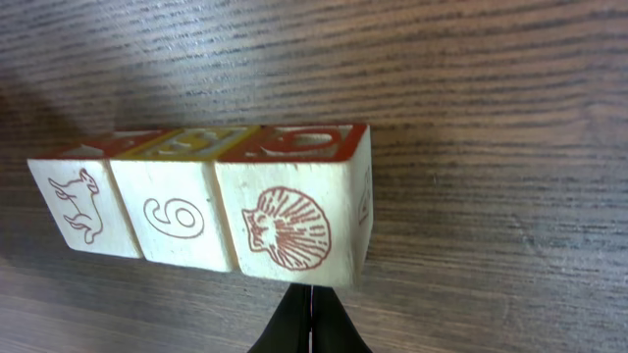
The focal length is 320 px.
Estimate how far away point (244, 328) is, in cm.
13.5
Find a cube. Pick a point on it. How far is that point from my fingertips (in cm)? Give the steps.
Where the fingertips would meet: pixel (310, 292), depth: about 9.5 cm
Cube: pixel (164, 171), depth: about 7.2 cm
Ahead = object depth - fingertip depth = 7.2 - 9.5 = -2.3 cm
Right of the fingertips: about -3.3 cm
Down from the fingertips: about -3.6 cm
Total distance = sqrt(ahead^2 + right^2 + down^2) = sqrt((-2.3)^2 + (-3.3)^2 + (-3.6)^2) = 5.4 cm
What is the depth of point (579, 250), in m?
0.081
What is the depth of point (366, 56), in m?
0.077
